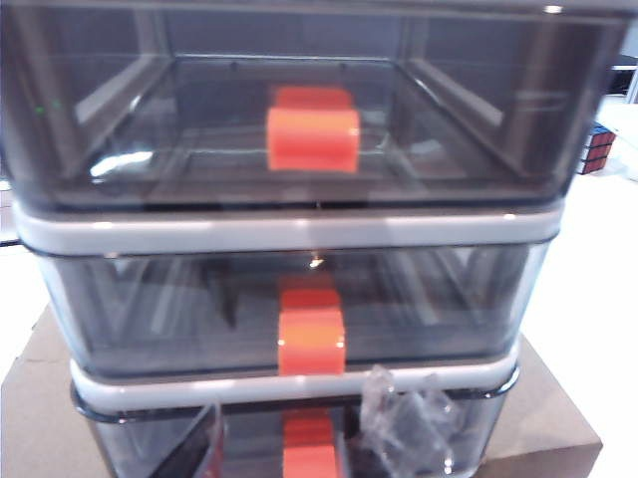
Operator: I'm trying to tell which is farther from the camera, the point at x=581, y=387 or the point at x=377, y=272. Answer in a sentence.
Robot: I think the point at x=581, y=387.
Operator: The point at x=166, y=155: more than 20 centimetres from the lens or not? Answer yes or no.
Robot: No.
Operator: how far away is the point at x=259, y=19 from the point at x=377, y=272
No need to be exact. Answer in a sentence.
Robot: I get 7 centimetres.
Operator: What depth does the camera see the point at x=259, y=19 at? No need to be exact. Tell me briefly.
Robot: Roughly 9 centimetres.
Operator: distance from camera to the point at x=495, y=64? No need to be exact. Tell me briefly.
Robot: Close to 10 centimetres.
Operator: Calculate the distance from the point at x=458, y=262 to the point at x=307, y=140. No need to be exact. Tell me briefly.
Robot: Just about 6 centimetres.
Operator: Work out how far the point at x=307, y=140 is from the camera's viewpoint. No need to be exact. Tell me briefly.
Robot: Depth: 9 centimetres.
Operator: If I'm looking through this camera, how far away is the point at x=458, y=262? No need to be exact. Tell me briefly.
Robot: 12 centimetres.
